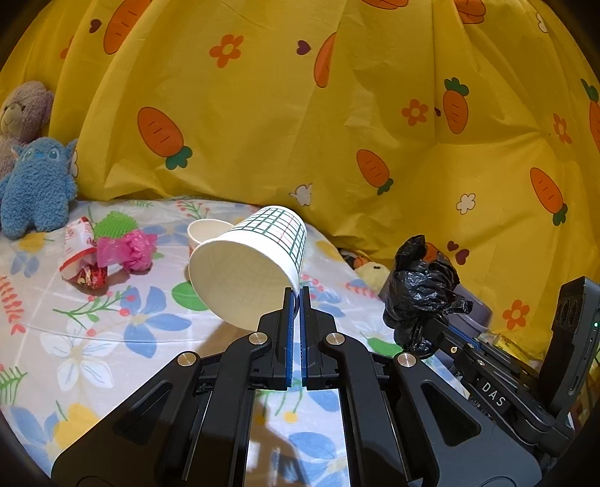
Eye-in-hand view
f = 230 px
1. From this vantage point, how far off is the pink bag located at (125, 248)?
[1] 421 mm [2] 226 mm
[2] 226 mm
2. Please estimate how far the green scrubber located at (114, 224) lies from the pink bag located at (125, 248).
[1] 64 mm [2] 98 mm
[2] 98 mm
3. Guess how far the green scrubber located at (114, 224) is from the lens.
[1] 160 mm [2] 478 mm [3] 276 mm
[3] 276 mm
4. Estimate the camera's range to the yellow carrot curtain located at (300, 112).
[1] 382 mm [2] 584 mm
[1] 382 mm
